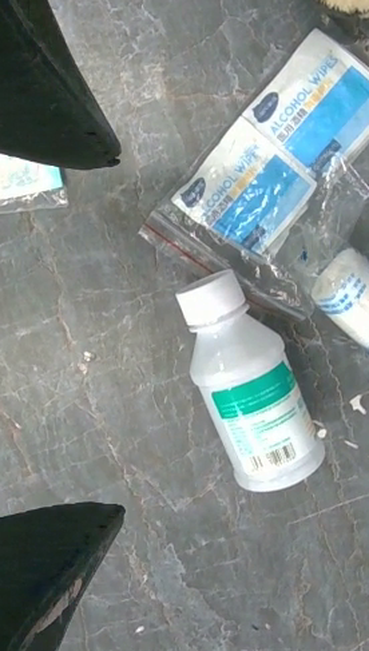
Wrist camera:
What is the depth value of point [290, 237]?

26.5 centimeters.

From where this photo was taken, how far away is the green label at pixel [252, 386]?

25.3 centimeters.

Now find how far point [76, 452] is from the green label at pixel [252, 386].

11.3 centimeters.

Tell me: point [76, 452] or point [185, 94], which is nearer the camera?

Point [185, 94].

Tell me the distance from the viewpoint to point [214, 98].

27.0 centimeters.

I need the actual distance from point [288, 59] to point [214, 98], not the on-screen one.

3.7 centimeters.

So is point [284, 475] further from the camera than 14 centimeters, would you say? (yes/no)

Yes.

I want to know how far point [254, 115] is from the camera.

26.5 centimeters.

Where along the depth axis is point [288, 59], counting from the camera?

26.5 centimeters.

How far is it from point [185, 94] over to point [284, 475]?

18.1 centimeters.

